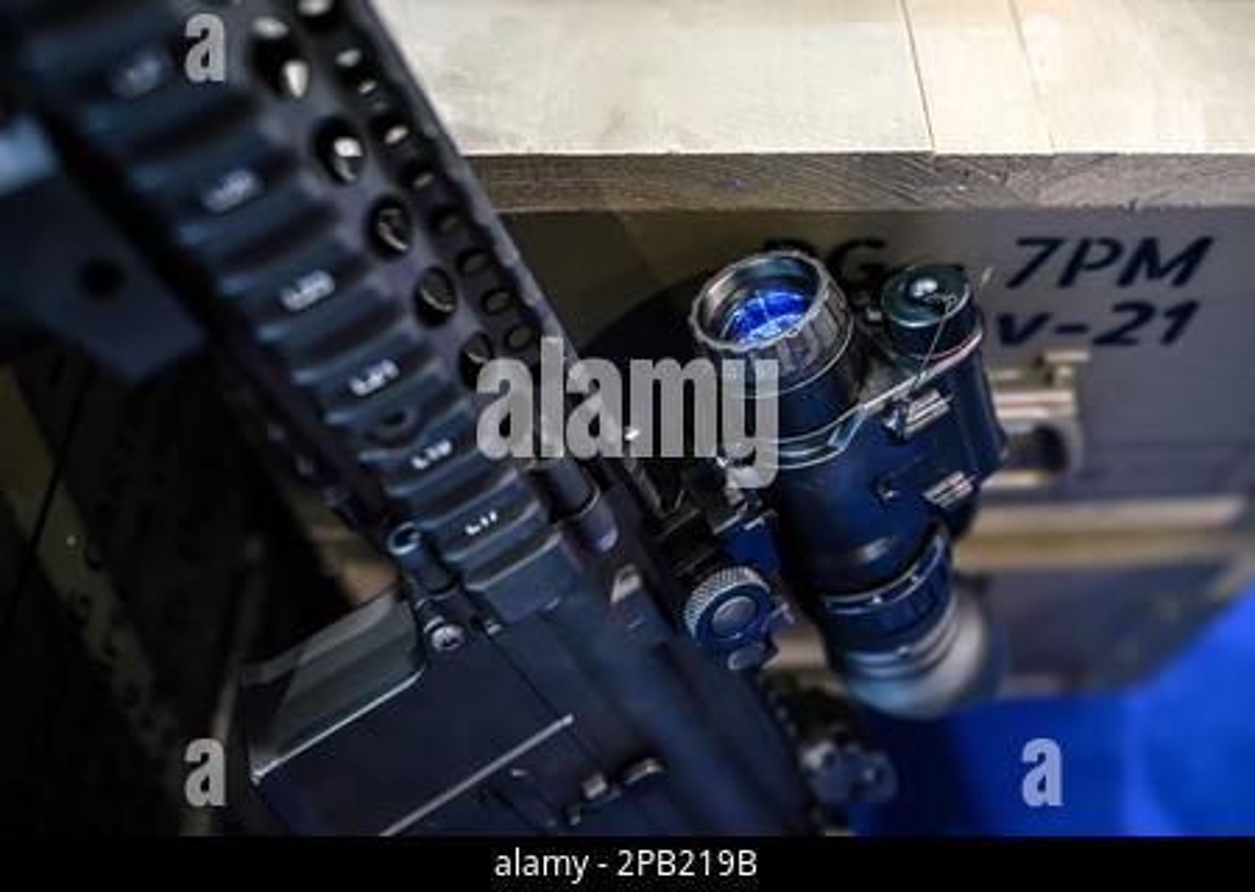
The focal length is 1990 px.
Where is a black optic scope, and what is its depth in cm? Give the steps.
Position in the image: (874, 464)
Opposite edges: (818, 263), (930, 714)
Size in pixels = sqrt((930 - 818)^2 + (714 - 263)^2) = 465 px
Actual size: about 9.5 cm
Depth = focal length * actual size / size in pixels = 1990 * 9.5 / 465 = 40.7 cm
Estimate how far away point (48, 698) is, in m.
0.460
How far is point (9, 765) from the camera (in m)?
0.444
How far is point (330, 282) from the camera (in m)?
0.320
